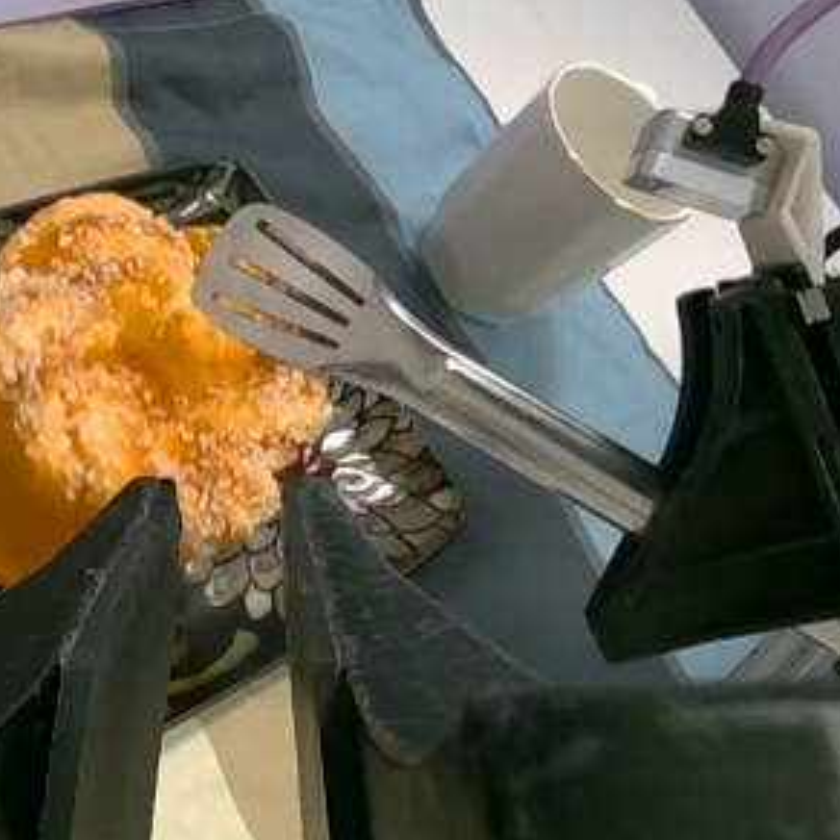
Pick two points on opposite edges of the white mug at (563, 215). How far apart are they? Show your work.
Real span ≈ 7.6 cm
Opposite edges: (503, 133), (606, 273)
Apparent span = √((606 - 503)² + (273 - 133)²) = 174 px
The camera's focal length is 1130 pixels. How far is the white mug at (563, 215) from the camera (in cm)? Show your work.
Depth = focal length × real span / apparent span = 1130 × 7.6 / 174 = 49.4 cm
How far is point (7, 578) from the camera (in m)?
0.349
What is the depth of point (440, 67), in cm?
62.4
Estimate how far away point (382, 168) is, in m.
0.564
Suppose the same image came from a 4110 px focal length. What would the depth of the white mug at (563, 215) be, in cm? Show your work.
Depth = focal length × real span / apparent span = 4110 × 7.6 / 174 = 179.5 cm
